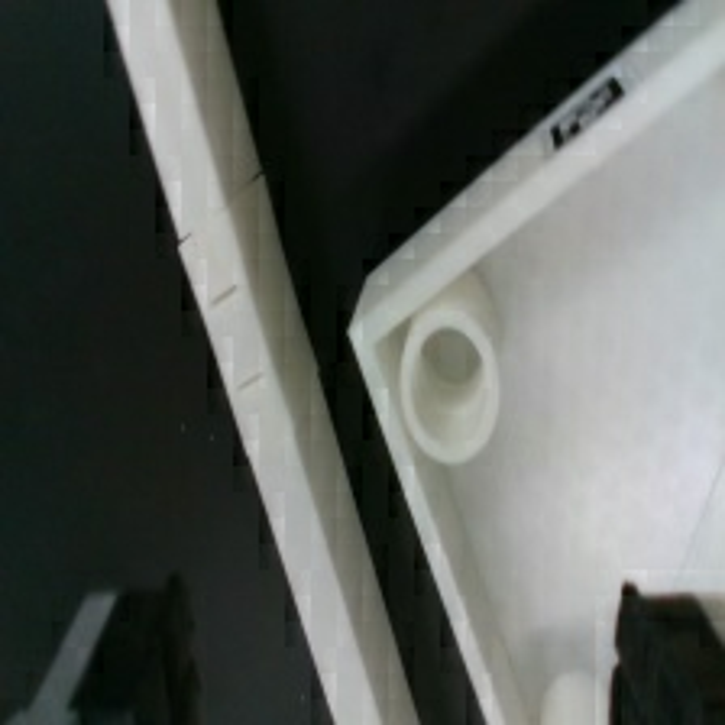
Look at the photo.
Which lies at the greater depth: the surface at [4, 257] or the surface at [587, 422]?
The surface at [4, 257]
